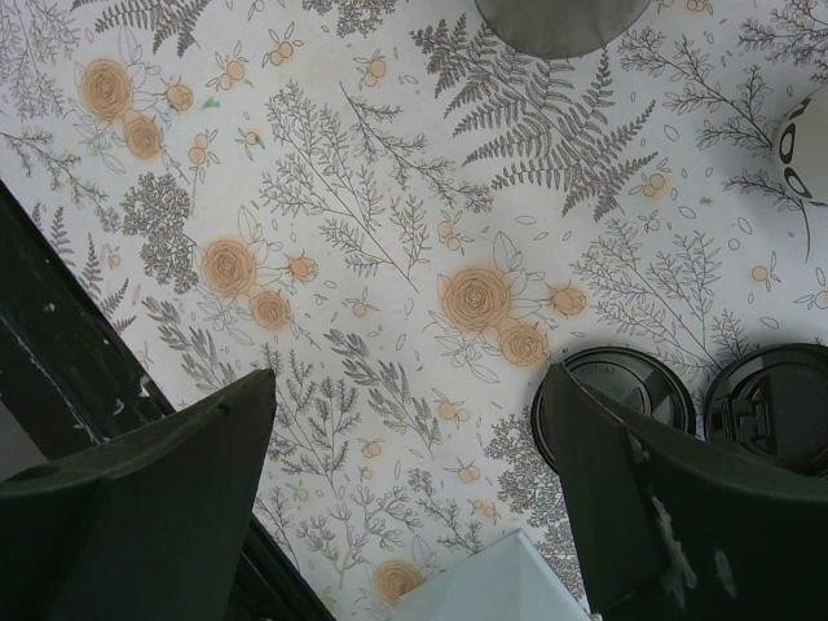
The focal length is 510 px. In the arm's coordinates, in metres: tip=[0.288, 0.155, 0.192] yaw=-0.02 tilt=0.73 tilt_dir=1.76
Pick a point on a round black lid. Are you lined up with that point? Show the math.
Round black lid: pixel (766, 408)
Spot straight below the gripper: (467, 302)
Gap right in the picture ≈ 0.176 m
Gap up in the picture ≈ -0.057 m
Picture right, in the arm's axes = (cos(yaw), sin(yaw)) = (cos(-0.02), sin(-0.02)) = (1.000, -0.020)
Picture up, in the arm's axes = (-sin(yaw), cos(yaw)) = (0.020, 1.000)
Move = gap right · picture right + gap up · picture up = 0.176 · (1.000, -0.020) + (-0.057) · (0.020, 1.000) = (0.175, -0.061) m
Target = tip + move = (0.288, 0.155) + (0.175, -0.061) = (0.463, 0.094) m
Distance to move = √(0.175² + (-0.061)²) = 0.185 m
Lined up (within 0.02 m)? 0.185 ≥ 0.02, so no
